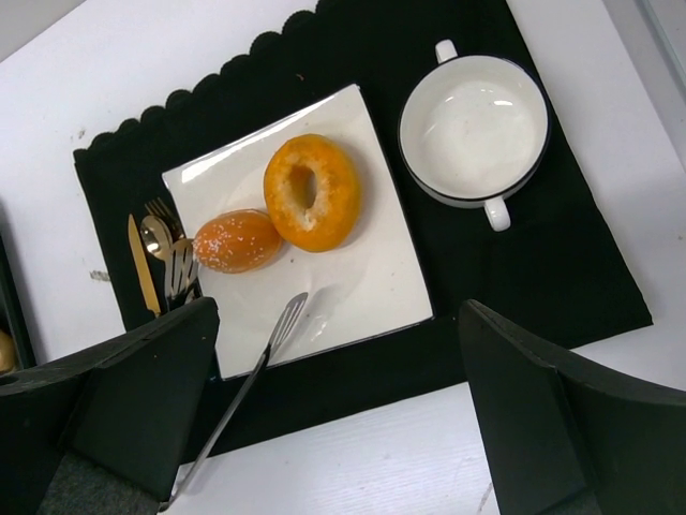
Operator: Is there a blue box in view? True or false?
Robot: false
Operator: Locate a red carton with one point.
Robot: no red carton visible
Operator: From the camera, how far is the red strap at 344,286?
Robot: red strap not visible
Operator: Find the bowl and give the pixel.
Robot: 476,127
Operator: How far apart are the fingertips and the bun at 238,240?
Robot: approximately 22.9 cm
